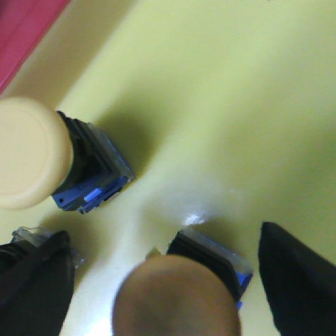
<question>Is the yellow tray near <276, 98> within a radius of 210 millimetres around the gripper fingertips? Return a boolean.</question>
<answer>true</answer>
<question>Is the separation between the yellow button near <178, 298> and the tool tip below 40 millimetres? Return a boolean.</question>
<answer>true</answer>
